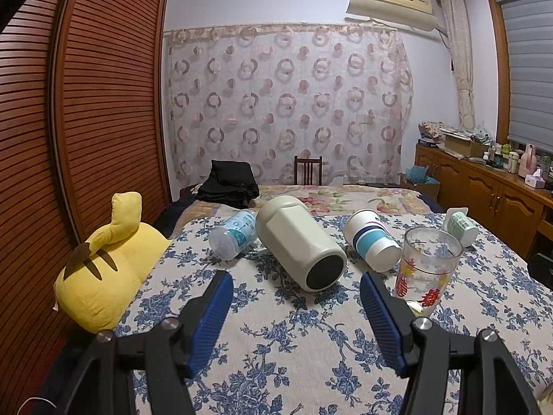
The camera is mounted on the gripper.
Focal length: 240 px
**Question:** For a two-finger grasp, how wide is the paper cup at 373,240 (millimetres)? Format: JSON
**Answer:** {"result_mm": 56}

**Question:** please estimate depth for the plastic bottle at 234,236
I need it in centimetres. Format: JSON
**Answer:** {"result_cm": 34.2}

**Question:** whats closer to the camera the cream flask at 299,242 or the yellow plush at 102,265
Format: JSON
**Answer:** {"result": "cream flask"}

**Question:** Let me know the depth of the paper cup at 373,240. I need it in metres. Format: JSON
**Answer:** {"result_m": 0.325}

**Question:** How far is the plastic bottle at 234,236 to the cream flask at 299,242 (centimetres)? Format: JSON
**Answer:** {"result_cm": 10.9}

